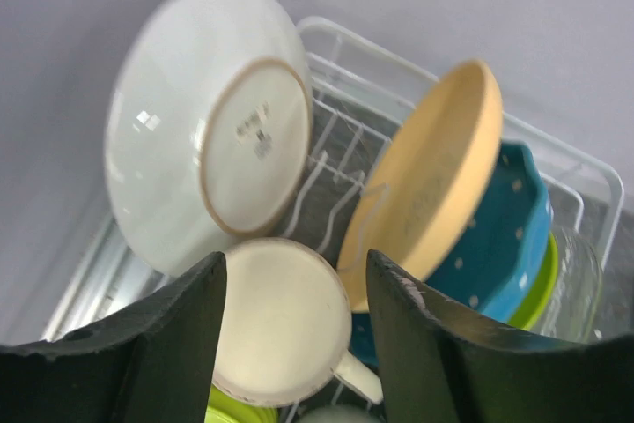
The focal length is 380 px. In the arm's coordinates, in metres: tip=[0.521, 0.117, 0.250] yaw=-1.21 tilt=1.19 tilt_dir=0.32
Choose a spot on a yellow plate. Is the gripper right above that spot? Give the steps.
Yellow plate: pixel (435, 166)
Spot straight below the gripper: (280, 287)
Gap right in the image ≈ 0.119 m
Gap up in the image ≈ 0.094 m
Image right, in the arm's axes = (cos(yaw), sin(yaw)) = (cos(-1.21), sin(-1.21)) = (0.353, -0.936)
Image up, in the arm's axes = (-sin(yaw), cos(yaw)) = (0.936, 0.353)
Move = gap right × image right + gap up × image up = 0.119 × (0.353, -0.936) + 0.094 × (0.936, 0.353) = (0.130, -0.078) m
Target = tip + move = (0.521, 0.117) + (0.130, -0.078) = (0.651, 0.039) m
Distance to move = √(0.130² + (-0.078)²) = 0.152 m
Lined up (within 0.02 m)? 0.152 ≥ 0.02, so no
